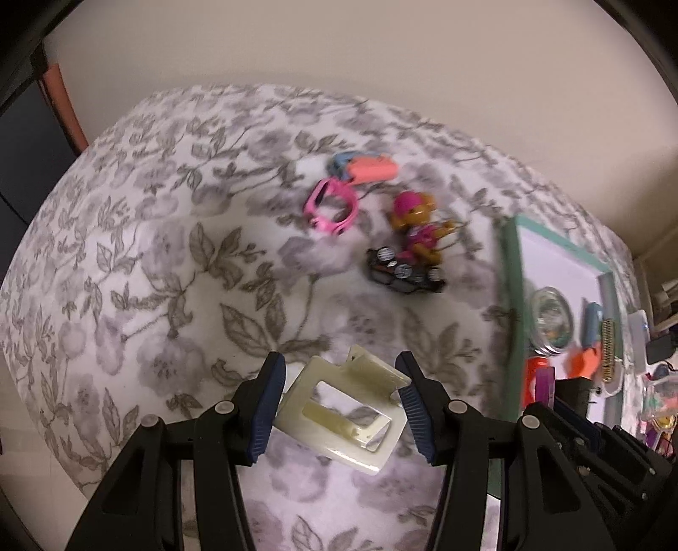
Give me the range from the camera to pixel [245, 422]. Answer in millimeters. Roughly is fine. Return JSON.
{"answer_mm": 71}
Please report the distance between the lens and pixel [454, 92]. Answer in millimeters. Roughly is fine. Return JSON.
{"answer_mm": 305}
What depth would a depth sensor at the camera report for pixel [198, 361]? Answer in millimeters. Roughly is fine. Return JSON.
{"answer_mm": 188}
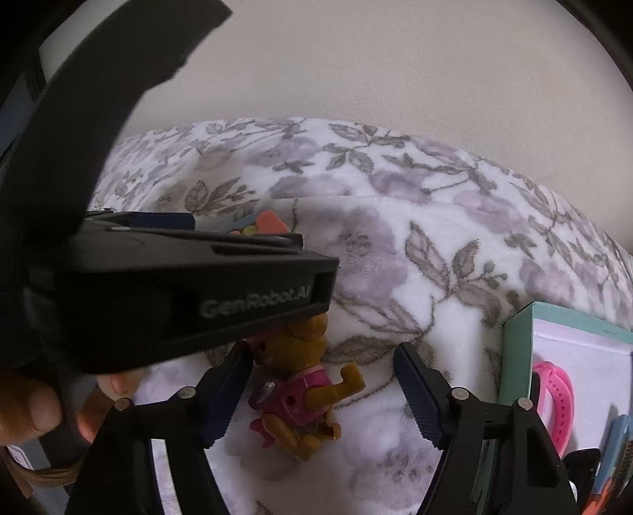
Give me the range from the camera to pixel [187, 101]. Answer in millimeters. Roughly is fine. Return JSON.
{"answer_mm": 314}
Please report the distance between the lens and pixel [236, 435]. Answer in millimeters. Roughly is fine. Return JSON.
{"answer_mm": 104}
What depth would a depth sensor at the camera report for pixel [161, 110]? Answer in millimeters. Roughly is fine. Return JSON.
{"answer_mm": 343}
